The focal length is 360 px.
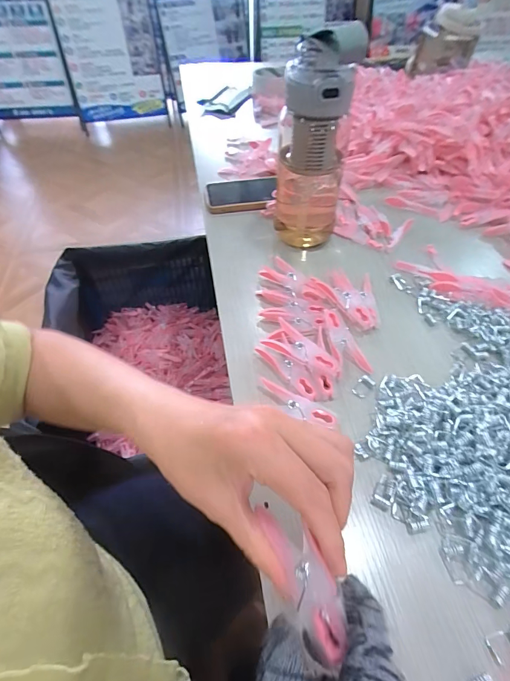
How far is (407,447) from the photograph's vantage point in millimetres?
298

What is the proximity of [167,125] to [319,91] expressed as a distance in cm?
245.3

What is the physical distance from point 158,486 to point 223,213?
0.412 m

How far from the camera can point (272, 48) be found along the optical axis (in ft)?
5.691

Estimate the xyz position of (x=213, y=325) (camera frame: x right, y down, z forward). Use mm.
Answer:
(-133, -49, 1151)

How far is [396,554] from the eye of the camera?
26.4cm

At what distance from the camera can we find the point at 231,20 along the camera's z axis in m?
2.065

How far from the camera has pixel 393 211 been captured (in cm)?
51.5

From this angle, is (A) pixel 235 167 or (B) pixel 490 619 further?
(A) pixel 235 167

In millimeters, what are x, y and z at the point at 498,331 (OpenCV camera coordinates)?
(253, -10, 372)

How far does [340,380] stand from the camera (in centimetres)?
35.2

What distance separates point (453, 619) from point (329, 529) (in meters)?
0.140

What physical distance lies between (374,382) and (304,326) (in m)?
0.094

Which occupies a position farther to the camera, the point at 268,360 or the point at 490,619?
the point at 268,360

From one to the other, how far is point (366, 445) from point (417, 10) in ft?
6.327

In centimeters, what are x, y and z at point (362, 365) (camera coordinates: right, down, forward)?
(10.6, 2.5, 35.6)

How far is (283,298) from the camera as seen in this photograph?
0.413 metres

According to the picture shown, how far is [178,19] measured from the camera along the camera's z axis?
6.519 feet

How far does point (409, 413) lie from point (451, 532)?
93mm

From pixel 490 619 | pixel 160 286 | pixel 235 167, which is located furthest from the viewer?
pixel 160 286

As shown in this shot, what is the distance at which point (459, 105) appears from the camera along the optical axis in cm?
57.8

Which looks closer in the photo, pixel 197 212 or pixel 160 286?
pixel 160 286

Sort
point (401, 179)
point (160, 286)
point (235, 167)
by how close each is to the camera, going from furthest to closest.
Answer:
point (160, 286) → point (235, 167) → point (401, 179)
